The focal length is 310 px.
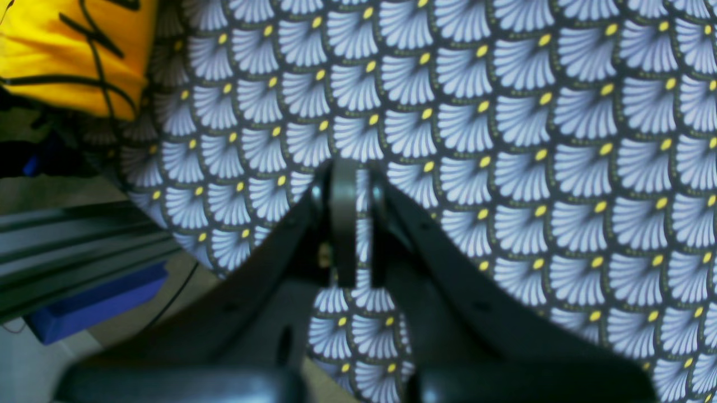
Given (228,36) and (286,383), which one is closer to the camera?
(286,383)

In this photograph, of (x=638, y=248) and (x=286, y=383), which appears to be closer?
(x=286, y=383)

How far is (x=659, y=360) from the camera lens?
155 millimetres

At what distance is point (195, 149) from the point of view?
0.179 meters

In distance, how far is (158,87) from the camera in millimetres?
178

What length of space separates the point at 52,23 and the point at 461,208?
207 millimetres

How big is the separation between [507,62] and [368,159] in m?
0.083

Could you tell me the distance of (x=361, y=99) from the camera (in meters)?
0.162

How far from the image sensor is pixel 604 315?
15.7cm

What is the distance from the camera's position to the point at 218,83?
173 millimetres

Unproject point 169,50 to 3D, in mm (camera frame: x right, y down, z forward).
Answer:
(-109, -87, 175)

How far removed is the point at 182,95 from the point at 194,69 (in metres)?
0.016

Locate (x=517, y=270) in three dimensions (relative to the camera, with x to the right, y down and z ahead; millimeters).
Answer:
(82, 35, 159)

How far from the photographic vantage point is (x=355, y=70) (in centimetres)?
16.1

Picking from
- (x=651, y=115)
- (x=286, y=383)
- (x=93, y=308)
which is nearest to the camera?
(x=286, y=383)

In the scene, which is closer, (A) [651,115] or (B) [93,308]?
(A) [651,115]

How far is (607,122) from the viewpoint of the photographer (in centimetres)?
14.7

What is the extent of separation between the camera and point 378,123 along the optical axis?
16.2 centimetres

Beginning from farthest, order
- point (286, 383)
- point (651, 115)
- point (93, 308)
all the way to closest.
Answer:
point (93, 308) > point (651, 115) > point (286, 383)

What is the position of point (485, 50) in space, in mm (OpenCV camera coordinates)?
(62, -74, 150)

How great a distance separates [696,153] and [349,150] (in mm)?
166

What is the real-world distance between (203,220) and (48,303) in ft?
0.639

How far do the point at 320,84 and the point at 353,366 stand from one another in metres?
0.162
